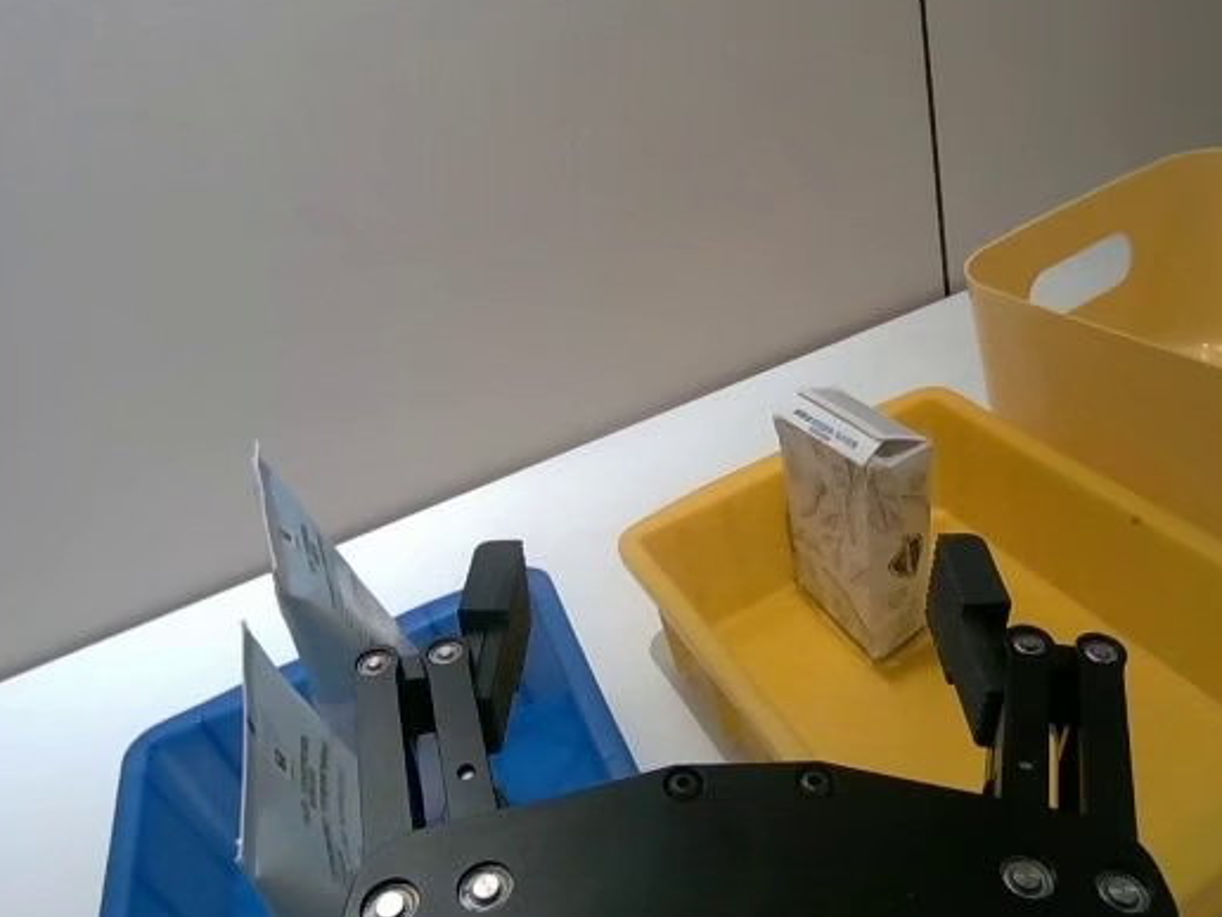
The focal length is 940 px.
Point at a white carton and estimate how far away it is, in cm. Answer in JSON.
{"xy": [853, 467], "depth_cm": 36.7}
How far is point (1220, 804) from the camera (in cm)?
25.7
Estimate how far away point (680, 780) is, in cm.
11.5
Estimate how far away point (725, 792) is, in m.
0.11
